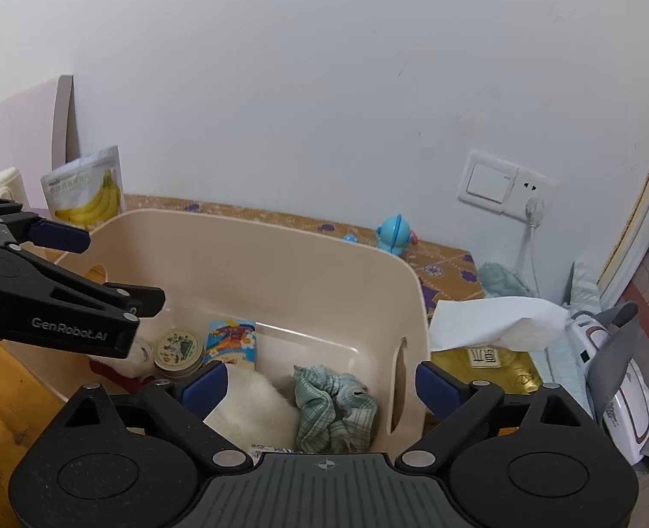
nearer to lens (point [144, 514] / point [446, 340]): point [144, 514]
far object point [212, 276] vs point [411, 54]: point [411, 54]
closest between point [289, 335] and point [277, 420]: point [277, 420]
